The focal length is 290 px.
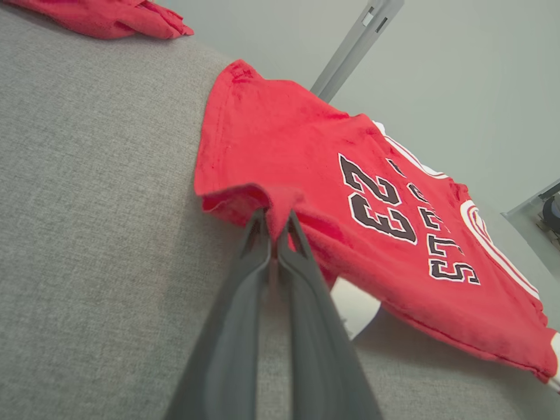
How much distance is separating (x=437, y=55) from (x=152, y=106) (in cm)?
70.1

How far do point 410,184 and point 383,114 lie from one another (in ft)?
1.620

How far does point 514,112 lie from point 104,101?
1.009 m

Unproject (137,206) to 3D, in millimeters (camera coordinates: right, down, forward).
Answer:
(-78, -2, 152)

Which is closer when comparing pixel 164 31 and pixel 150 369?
pixel 150 369

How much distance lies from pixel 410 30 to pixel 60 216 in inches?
28.80

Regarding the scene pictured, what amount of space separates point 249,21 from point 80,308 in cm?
61.6

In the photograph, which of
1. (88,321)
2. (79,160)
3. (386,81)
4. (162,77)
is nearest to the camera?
(88,321)

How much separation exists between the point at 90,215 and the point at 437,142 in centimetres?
93.2

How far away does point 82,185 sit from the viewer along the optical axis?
0.141 m

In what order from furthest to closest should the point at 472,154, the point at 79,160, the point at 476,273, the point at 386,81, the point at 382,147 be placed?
the point at 472,154
the point at 386,81
the point at 382,147
the point at 476,273
the point at 79,160

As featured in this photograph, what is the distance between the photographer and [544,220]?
2179mm

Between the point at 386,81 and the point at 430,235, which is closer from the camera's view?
the point at 430,235

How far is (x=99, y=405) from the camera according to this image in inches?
4.04

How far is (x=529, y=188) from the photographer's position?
106.5 cm

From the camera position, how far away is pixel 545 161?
95.9 centimetres

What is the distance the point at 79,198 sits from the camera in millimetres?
137

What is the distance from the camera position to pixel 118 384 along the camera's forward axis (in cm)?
10.9

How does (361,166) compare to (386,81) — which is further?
(386,81)

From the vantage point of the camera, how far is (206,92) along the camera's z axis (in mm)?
255

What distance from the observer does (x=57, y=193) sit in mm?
132

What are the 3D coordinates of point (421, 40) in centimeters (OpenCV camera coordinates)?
(31.6, -37.8, 62.6)

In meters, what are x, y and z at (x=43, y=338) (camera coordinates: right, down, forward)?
(-0.091, 0.050, 0.103)
